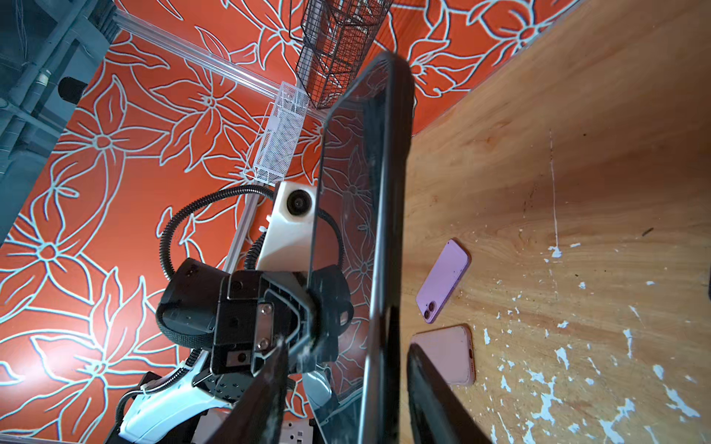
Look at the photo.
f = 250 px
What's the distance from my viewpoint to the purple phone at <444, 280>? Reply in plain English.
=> The distance from the camera to the purple phone at <444, 280> comes out to 460 mm.
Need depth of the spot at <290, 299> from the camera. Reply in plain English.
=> From the viewpoint of this photo, the spot at <290, 299> is 149 mm away.
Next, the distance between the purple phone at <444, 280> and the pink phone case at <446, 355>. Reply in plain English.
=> The 3D distance between the purple phone at <444, 280> and the pink phone case at <446, 355> comes to 117 mm.
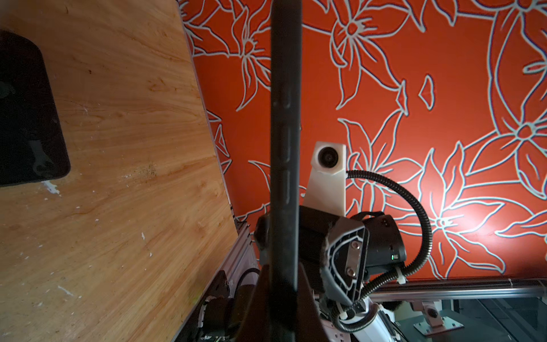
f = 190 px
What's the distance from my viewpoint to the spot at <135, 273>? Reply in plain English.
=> The distance from the camera to the spot at <135, 273> comes out to 296 mm.
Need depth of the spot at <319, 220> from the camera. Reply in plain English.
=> From the viewpoint of this photo, the spot at <319, 220> is 195 mm away.
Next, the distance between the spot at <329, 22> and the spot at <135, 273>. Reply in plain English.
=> The 3D distance between the spot at <329, 22> and the spot at <135, 273> comes to 683 mm.
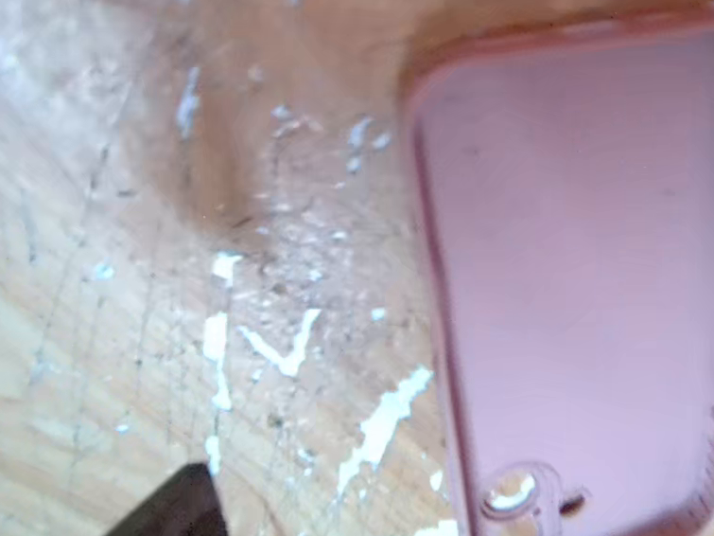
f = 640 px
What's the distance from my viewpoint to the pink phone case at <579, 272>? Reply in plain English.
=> The distance from the camera to the pink phone case at <579, 272> comes out to 142 mm.
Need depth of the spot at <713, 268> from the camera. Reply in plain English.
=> From the viewpoint of this photo, the spot at <713, 268> is 144 mm away.
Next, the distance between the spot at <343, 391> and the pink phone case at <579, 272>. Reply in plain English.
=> The 3D distance between the spot at <343, 391> and the pink phone case at <579, 272> comes to 58 mm.
